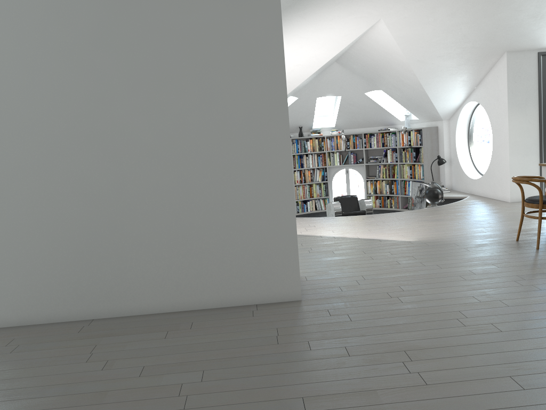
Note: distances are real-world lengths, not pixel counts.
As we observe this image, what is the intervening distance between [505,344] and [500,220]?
408 centimetres

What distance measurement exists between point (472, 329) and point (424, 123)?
330 inches

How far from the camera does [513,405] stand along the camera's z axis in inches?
85.4

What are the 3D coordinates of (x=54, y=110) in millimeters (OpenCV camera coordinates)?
(-1652, -607, 3568)

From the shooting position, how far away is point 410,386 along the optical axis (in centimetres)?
240

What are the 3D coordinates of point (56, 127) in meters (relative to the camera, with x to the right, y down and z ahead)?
(-1.64, -0.48, 3.58)

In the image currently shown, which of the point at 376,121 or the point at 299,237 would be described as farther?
the point at 376,121

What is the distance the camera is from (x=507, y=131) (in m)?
7.74

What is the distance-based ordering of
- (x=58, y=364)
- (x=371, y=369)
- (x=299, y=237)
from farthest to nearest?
1. (x=299, y=237)
2. (x=58, y=364)
3. (x=371, y=369)

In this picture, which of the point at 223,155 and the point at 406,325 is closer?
the point at 406,325

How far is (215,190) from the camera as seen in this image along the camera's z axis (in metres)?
3.69

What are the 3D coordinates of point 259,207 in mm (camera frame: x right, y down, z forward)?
(-103, 135, 3726)

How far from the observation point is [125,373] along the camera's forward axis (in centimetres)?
278

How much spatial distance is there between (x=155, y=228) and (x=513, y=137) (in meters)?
6.43

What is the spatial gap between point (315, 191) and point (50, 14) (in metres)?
9.00

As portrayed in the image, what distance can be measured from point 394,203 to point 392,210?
0.58 feet

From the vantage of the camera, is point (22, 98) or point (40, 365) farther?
point (22, 98)

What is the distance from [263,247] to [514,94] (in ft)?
19.5

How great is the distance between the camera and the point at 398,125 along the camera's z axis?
1144cm

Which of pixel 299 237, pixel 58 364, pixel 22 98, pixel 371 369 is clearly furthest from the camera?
pixel 299 237

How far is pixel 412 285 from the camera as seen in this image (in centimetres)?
398

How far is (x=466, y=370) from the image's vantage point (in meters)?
2.52

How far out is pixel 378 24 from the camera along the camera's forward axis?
6784mm
